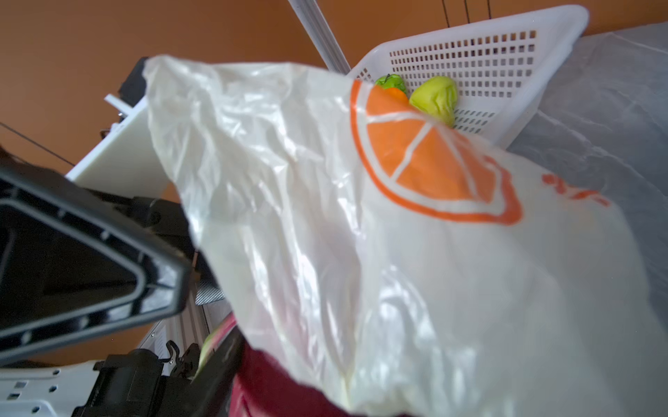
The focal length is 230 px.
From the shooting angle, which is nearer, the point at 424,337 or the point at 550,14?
the point at 424,337

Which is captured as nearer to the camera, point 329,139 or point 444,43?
point 329,139

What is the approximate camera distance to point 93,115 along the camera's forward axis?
0.464 meters

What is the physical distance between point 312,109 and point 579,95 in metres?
0.414

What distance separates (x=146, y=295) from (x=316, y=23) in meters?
0.751

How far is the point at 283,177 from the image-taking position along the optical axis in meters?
0.063

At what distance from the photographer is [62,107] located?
43.9 centimetres

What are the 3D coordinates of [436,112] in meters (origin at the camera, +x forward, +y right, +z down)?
(0.369, 0.171, -0.135)

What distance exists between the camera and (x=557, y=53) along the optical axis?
22.3cm

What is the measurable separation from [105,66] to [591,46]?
0.815 meters

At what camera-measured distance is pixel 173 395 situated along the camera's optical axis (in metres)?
0.363

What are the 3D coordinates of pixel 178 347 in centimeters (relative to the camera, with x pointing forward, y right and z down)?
(50.1, -32.0, 28.6)

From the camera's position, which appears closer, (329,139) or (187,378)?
(329,139)

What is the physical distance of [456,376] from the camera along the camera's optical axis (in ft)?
0.177

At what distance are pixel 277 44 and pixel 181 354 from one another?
0.717 meters

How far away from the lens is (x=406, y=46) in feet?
1.383

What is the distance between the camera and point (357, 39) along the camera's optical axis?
0.620 meters
